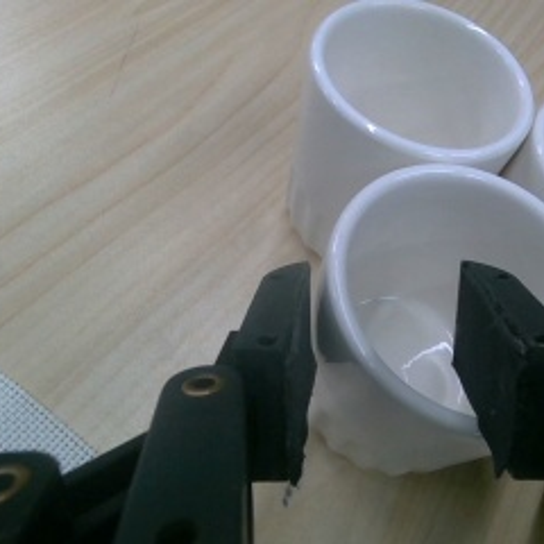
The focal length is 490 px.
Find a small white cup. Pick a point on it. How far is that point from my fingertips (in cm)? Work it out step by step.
Where the fingertips would meet: at (380, 304), depth ≈ 11.4 cm
Small white cup: at (415, 98), depth ≈ 16.4 cm
Ahead = object depth - fingertip depth = 16.4 - 11.4 = 5.0 cm
Right of the fingertips ≈ 1.6 cm
Down from the fingertips ≈ -6.5 cm
Straight-line distance = sqrt(ahead^2 + right^2 + down^2) = sqrt(5.0^2 + 1.6^2 + (-6.5)^2) = 8.4 cm
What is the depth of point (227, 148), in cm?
19.2
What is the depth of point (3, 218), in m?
0.159
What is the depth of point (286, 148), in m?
0.199
